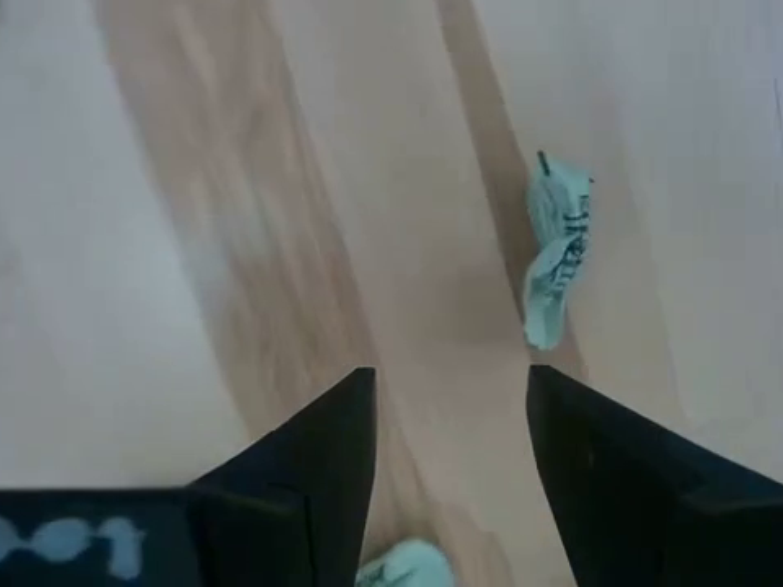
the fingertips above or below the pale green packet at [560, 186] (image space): below
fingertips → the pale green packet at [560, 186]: 7 cm
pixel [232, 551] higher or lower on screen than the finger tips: lower
